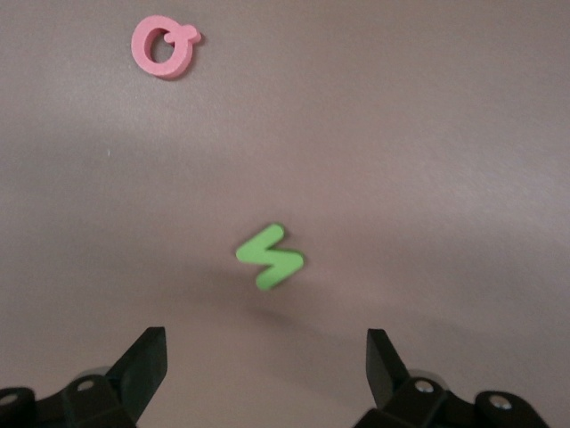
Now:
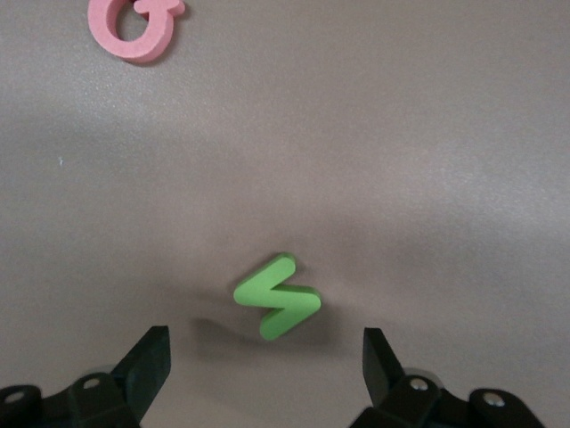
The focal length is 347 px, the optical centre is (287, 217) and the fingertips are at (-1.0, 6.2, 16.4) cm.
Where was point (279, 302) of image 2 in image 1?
[270, 259]
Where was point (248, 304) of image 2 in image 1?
[246, 260]
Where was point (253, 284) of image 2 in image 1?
[251, 246]
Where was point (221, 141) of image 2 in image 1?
[227, 136]
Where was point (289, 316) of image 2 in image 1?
[278, 271]
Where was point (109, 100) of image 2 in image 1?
[145, 106]
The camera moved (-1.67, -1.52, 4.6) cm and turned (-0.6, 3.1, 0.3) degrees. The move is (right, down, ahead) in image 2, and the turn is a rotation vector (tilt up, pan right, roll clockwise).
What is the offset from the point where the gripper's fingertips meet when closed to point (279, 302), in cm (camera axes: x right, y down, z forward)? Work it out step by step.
Same point in image 1: (270, 259)
Lens distortion: small
Corrected for the turn = (270, 259) rotated by (0.6, -3.1, -0.3) degrees = (251, 256)
Disparity in y = 256 − 302 = -46 px
Pixels from centre = 256 − 217 = 39 px
Depth = (focal length × move down − pixels from centre × move ahead) / disparity = (347 × (-1.52) − 39 × 4.6) / (-46) = (-527.44 − 179.4) / (-46) = -706.84 / (-46) = 15.4 cm
Right of the camera = (x − centre x) × depth / focal length = (279 − 287) × 15.4 / 347 = -0.4 cm
Down from the camera = (y − centre y) × depth / focal length = (302 − 217) × 15.4 / 347 = 3.8 cm
From the fingertips = (right, down, depth) − fingertips = (-0.4, 3.8, 15.4) − (-1.0, 6.2, 16.4) = (0.6, -2.4, -1.0) cm
Would the fingertips close on that exact spot? no
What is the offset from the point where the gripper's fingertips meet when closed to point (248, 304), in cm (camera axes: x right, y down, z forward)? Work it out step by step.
Same point in image 1: (246, 260)
Lens distortion: small
Corrected for the turn = (246, 260) rotated by (0.6, -3.1, -0.3) degrees = (227, 257)
Disparity in y = 257 − 304 = -47 px
Pixels from centre = 257 − 217 = 40 px
Depth = (focal length × move down − pixels from centre × move ahead) / disparity = (347 × (-1.52) − 40 × 4.6) / (-47) = (-527.44 − 184) / (-47) = -711.44 / (-47) = 15.1 cm
Right of the camera = (x − centre x) × depth / focal length = (248 − 287) × 15.1 / 347 = -1.7 cm
Down from the camera = (y − centre y) × depth / focal length = (304 − 217) × 15.1 / 347 = 3.8 cm
From the fingertips = (right, down, depth) − fingertips = (-1.7, 3.8, 15.1) − (-1.0, 6.2, 16.4) = (-0.7, -2.4, -1.3) cm
Would the fingertips close on that exact spot? no
